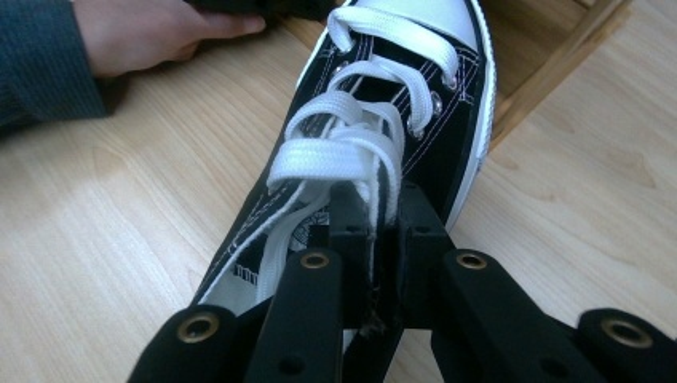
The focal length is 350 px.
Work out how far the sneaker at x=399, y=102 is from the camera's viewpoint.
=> 131mm.
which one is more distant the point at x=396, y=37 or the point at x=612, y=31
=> The point at x=612, y=31.
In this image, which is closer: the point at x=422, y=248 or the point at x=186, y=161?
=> The point at x=422, y=248.
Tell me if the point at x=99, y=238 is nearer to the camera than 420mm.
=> Yep.
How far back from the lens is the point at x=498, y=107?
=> 269mm.
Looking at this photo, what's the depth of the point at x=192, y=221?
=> 246mm.
